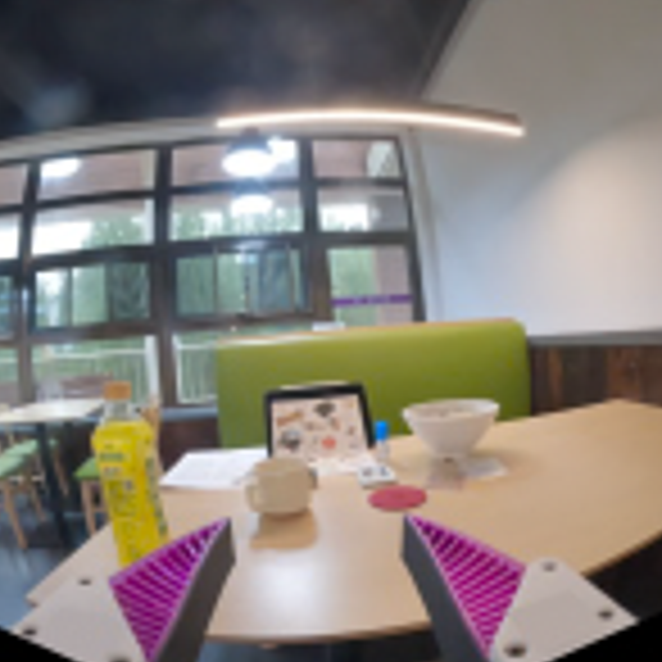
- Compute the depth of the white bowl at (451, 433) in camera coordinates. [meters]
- 0.711 meters.
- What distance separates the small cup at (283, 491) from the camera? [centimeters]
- 52.4 centimeters.
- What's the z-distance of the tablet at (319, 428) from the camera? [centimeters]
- 92.8 centimeters.
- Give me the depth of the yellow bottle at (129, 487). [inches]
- 14.0 inches.
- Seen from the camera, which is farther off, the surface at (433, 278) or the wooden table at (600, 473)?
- The surface at (433, 278).
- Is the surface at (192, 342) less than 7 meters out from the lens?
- Yes.
